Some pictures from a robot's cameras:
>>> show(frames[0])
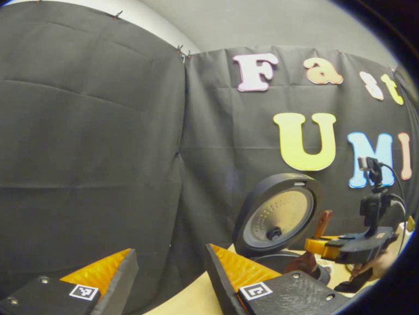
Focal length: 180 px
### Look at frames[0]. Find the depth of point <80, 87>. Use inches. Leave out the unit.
19.1

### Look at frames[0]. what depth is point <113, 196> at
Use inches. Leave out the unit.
23.6

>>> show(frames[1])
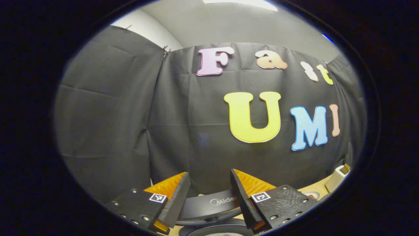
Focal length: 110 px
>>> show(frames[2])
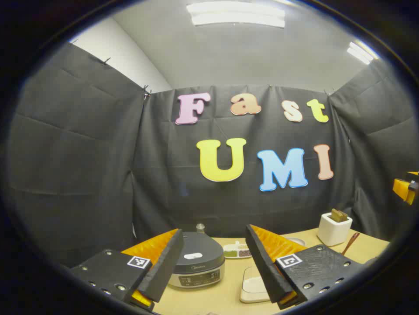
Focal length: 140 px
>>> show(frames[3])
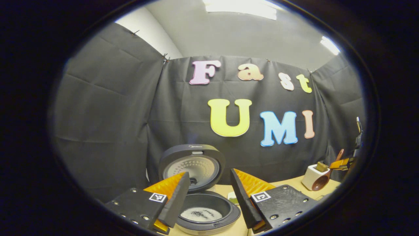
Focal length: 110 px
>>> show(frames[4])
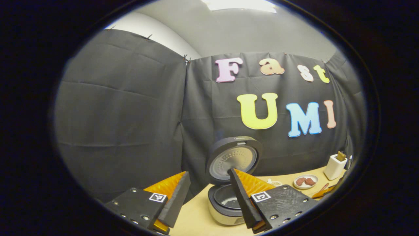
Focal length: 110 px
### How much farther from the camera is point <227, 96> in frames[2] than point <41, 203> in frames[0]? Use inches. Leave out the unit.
30.3

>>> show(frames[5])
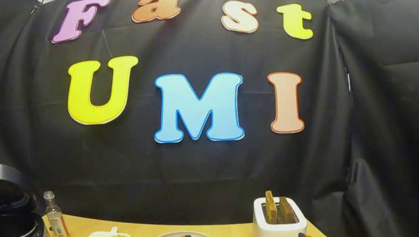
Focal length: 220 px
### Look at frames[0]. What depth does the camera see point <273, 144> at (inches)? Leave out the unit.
33.6

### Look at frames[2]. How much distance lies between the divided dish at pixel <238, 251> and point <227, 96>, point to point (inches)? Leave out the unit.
50.3

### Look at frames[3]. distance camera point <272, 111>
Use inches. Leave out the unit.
30.3

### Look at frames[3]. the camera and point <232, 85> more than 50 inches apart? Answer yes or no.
No

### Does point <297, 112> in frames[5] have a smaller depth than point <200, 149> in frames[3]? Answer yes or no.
No

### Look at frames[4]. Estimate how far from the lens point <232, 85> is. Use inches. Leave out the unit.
35.3

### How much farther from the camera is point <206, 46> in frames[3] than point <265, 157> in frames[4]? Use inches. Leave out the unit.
52.5

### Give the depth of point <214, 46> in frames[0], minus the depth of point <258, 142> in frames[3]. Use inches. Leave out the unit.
71.6

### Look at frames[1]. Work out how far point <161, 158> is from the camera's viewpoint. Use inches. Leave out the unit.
23.0

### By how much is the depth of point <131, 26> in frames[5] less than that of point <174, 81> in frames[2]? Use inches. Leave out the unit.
69.9

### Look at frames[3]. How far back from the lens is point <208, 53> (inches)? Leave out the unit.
91.4

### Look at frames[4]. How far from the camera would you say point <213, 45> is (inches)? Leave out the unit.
82.0

